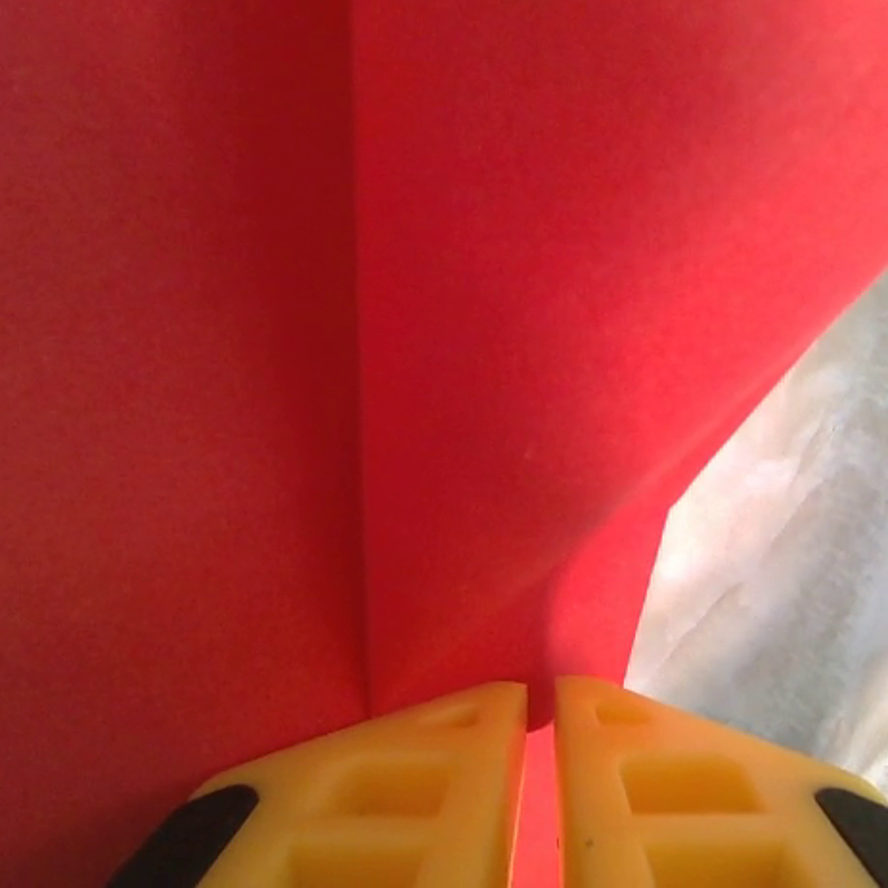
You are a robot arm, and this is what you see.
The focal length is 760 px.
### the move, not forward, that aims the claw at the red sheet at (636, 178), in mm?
Right by 11 mm, then up by 61 mm.

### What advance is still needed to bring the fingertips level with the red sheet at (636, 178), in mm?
15 mm.

